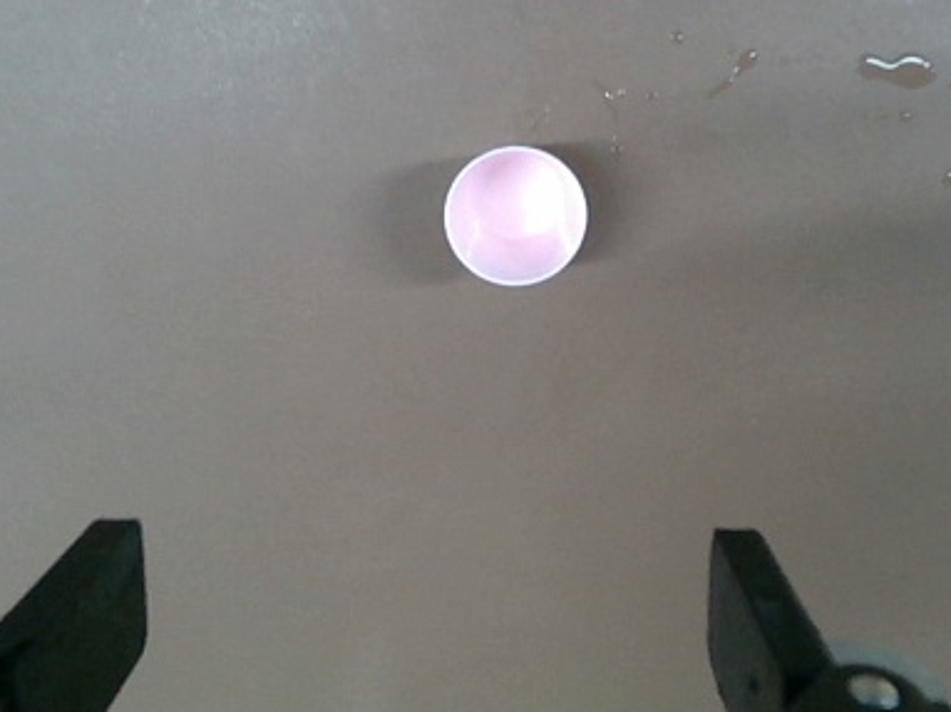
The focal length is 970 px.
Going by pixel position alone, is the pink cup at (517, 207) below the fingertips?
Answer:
no
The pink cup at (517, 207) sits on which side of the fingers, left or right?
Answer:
right
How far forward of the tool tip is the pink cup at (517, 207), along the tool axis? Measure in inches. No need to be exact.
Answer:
17
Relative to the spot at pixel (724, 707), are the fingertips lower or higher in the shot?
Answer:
higher
